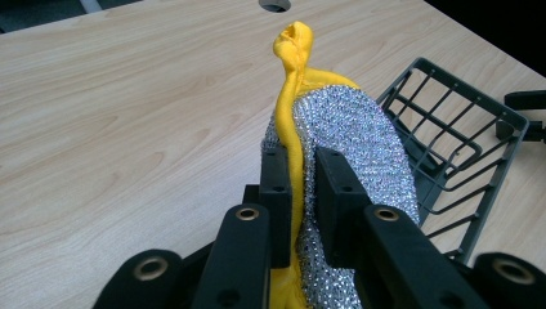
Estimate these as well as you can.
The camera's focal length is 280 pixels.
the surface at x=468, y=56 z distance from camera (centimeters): 41.4
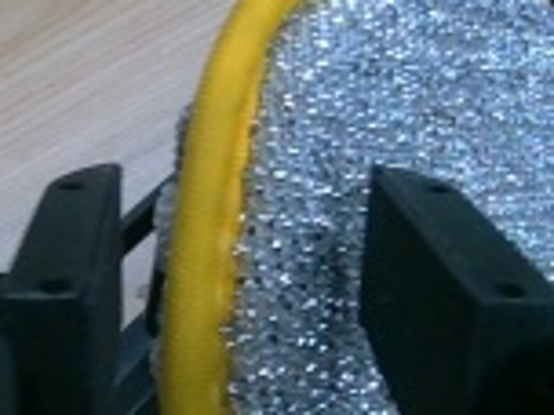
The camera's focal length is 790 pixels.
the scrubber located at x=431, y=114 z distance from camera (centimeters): 10.9
